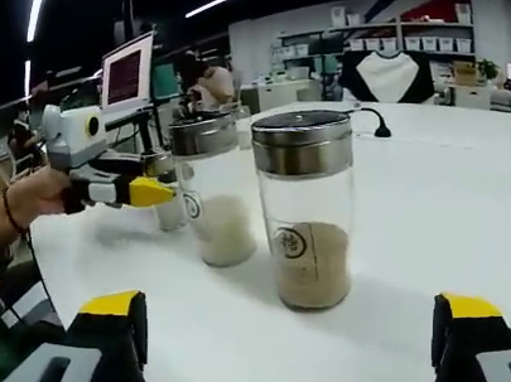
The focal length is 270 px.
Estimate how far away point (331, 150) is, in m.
0.122
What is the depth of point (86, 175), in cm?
22.3
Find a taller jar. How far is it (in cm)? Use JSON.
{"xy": [302, 149], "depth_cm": 11.9}
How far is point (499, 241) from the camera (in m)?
0.186
